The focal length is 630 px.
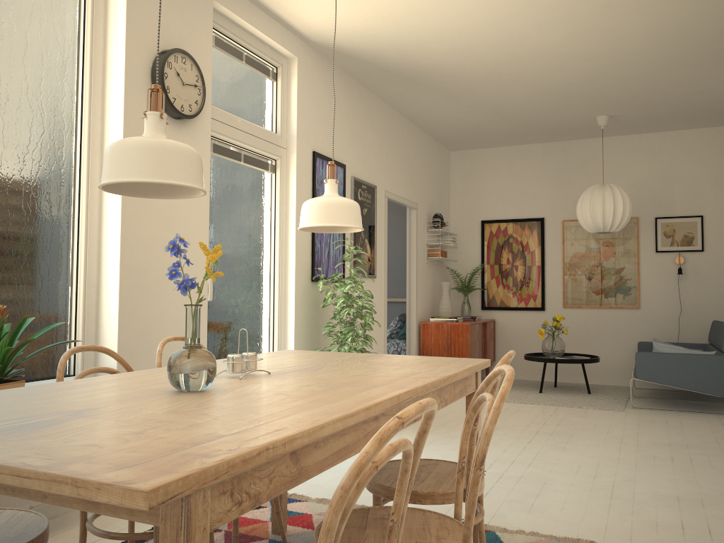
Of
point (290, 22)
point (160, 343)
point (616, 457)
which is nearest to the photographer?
point (160, 343)

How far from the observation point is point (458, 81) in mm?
5541

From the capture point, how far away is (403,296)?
330 inches

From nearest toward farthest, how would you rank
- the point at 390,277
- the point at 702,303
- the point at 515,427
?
the point at 515,427 → the point at 702,303 → the point at 390,277

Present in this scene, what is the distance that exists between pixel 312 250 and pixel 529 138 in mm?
3916

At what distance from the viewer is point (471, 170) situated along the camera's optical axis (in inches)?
318

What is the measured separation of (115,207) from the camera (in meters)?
3.06

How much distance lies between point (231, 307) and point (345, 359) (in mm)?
1871

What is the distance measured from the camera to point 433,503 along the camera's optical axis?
6.04ft

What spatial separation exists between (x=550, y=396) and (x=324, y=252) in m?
2.88

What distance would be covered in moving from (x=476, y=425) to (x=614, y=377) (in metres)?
6.07

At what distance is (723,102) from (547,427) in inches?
147

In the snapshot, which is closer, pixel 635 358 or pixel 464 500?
pixel 464 500

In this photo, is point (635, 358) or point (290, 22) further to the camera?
point (635, 358)

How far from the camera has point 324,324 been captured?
16.2ft

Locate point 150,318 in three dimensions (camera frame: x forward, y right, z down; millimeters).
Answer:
(3213, -1081, 265)

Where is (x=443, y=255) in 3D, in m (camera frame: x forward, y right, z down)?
(7.30, 0.95, -0.13)

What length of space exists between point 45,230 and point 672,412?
5125mm

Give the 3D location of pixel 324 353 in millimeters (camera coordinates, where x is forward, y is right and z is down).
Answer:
(2590, -156, 356)

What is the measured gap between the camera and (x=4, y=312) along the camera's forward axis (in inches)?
96.4

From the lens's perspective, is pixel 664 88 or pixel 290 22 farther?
pixel 664 88

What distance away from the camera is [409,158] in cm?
675

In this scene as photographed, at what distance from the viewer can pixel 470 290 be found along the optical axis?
7754mm
